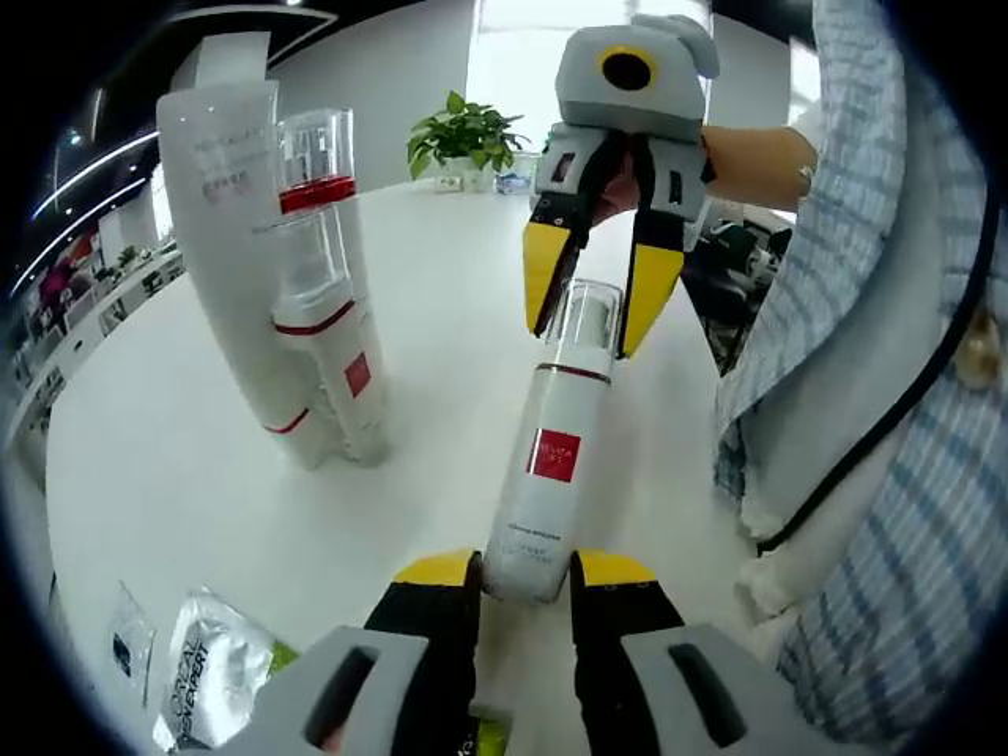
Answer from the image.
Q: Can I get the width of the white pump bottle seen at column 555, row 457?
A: 2.6 centimetres
